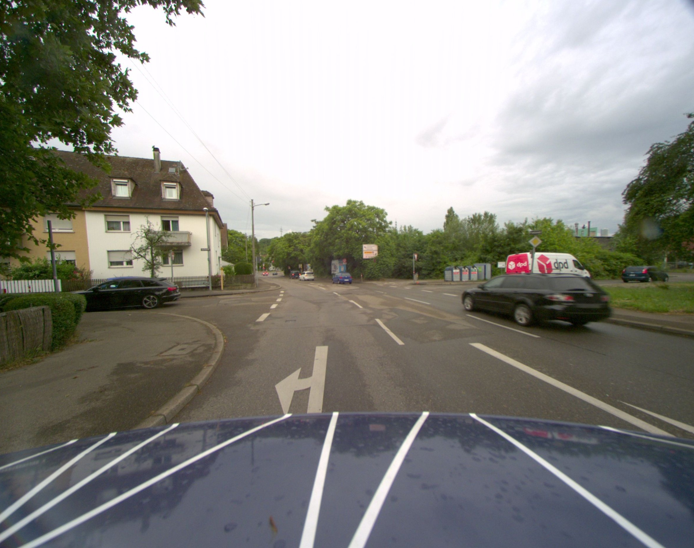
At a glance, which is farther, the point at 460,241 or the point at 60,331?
the point at 460,241

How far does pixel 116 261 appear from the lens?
20910 millimetres

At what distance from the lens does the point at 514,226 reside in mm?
32885

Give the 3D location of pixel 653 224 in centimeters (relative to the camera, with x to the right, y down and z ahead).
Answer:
(1309, -210, 1198)

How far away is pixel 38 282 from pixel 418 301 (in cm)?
2367

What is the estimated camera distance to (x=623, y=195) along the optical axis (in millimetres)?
12413

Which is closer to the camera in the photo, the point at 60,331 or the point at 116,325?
the point at 60,331

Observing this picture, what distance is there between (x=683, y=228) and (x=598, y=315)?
28.9ft

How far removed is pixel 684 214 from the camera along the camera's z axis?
10.2 m

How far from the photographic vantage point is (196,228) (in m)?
22.9

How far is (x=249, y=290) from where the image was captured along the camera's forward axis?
817 inches

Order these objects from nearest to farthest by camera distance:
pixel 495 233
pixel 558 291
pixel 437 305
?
pixel 558 291 < pixel 437 305 < pixel 495 233

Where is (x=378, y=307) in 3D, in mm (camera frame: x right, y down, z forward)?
(1415, 1537, 12018)

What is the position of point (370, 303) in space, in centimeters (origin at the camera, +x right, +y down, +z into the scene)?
(119, 151, 1368)

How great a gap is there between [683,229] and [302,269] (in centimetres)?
6878

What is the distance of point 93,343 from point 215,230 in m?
21.7

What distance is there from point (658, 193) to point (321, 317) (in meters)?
15.0

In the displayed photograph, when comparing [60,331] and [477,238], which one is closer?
[60,331]

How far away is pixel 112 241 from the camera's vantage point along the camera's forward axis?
67.9 feet

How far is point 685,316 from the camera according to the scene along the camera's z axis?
26.1 ft

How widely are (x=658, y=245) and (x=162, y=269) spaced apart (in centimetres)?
3031

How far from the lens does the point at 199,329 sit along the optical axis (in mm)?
7599

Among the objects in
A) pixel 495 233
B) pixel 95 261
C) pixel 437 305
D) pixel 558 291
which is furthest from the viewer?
pixel 495 233
